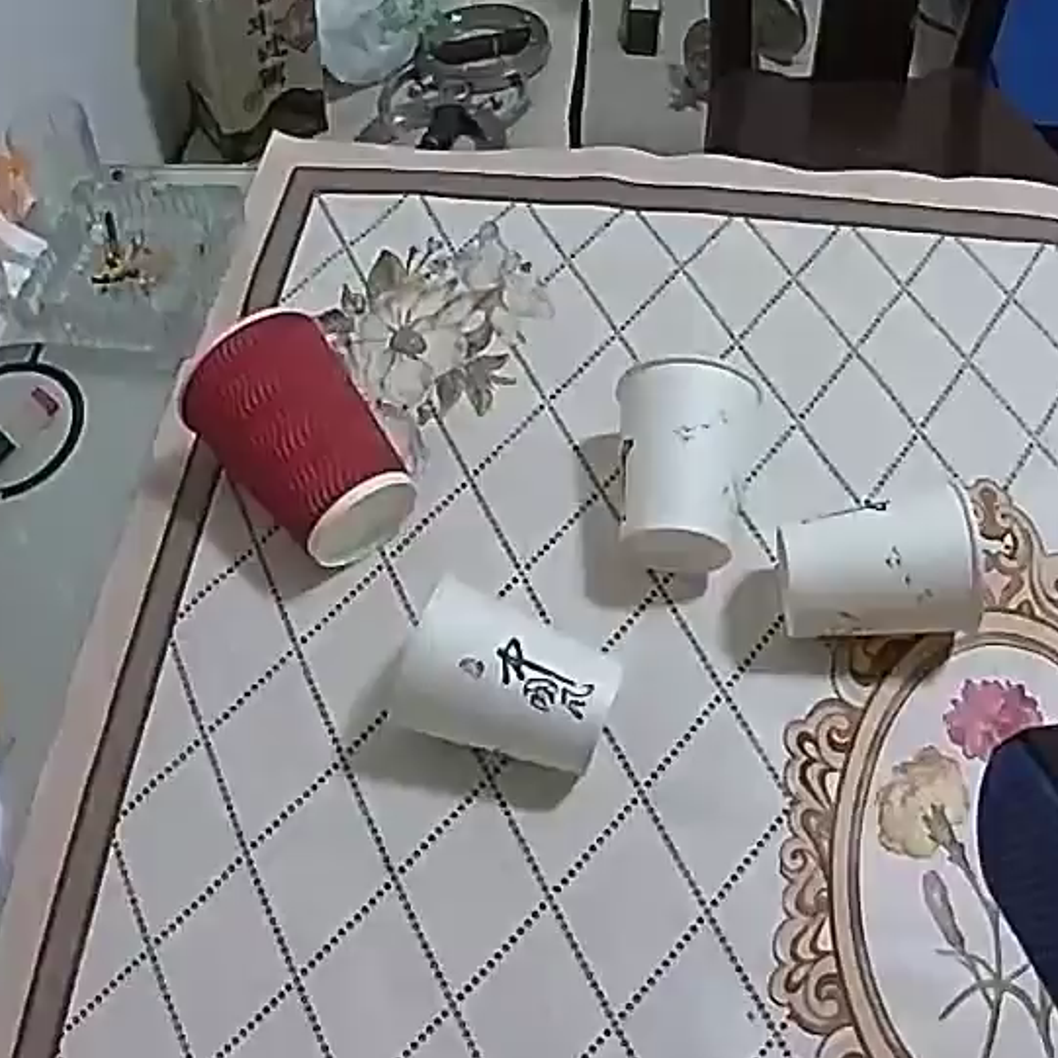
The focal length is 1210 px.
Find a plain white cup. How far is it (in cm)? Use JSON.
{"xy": [691, 419], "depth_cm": 56.1}
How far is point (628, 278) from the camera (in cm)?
70.3
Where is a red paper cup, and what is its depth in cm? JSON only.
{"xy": [278, 409], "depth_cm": 56.8}
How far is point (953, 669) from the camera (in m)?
0.533
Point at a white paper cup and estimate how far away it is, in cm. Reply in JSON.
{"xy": [485, 675], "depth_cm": 48.7}
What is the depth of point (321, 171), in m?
0.779
